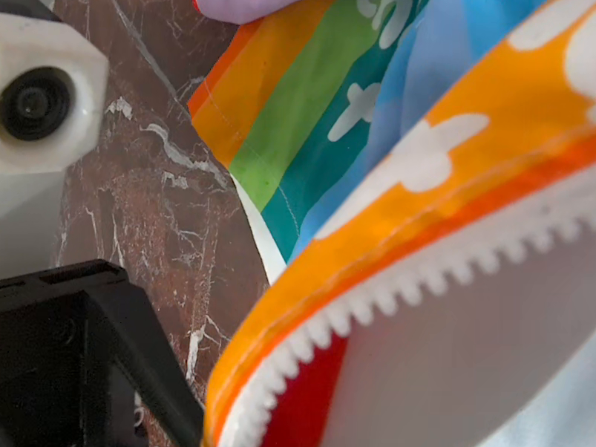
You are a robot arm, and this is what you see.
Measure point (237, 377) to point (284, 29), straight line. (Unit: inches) Around 8.7 in.
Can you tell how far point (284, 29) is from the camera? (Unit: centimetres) Around 26.6 cm.
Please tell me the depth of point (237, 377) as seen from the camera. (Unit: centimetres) Somewhere near 8.1 cm.
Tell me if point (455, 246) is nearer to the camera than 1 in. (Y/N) N
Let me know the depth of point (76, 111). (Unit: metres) Point (76, 111) sits about 0.117 m away.
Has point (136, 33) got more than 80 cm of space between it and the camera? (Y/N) N
